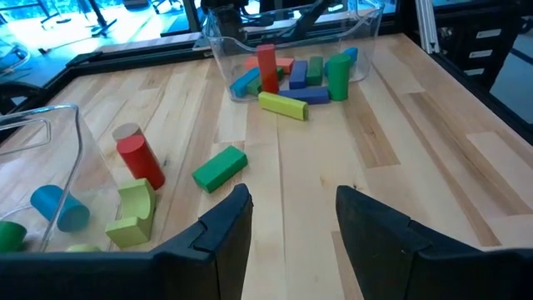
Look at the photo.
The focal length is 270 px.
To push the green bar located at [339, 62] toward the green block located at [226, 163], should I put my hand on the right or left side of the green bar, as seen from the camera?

Right.

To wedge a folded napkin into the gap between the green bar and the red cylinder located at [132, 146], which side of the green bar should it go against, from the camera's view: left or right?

Left.

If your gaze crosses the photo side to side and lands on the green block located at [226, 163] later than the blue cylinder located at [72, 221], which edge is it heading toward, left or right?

Right.

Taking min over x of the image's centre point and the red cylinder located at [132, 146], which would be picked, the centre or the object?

The object.

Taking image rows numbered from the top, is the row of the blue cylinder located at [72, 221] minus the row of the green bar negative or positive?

Positive.

